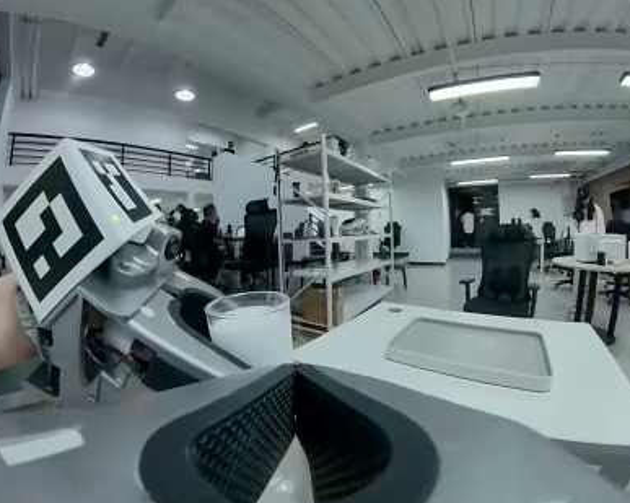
If I'm looking through this camera, how far away is the point at (168, 131) (metres)? Format: JSON
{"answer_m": 5.53}
I need the actual distance from the tray @ (469, 349) to the point at (485, 174), not the on-screen one. Report lengths in metres. Format: JSON
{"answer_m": 5.71}
how far the point at (311, 43) from the point at (144, 113)
Report lengths in metres. Format: JSON
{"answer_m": 5.59}
Taking depth into account, what's the distance between the point at (459, 142) and the point at (511, 391) (metres)? Format: JSON
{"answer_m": 4.67}
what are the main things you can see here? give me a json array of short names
["gripper", "cube with black and white markers", "glass cup", "tray", "white table", "office chairs", "metal shelving unit", "ceiling lights", "railing", "people"]
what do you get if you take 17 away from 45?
28
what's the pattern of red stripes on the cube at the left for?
it has no red stripes, just black and white square markers
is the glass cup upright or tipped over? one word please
upright
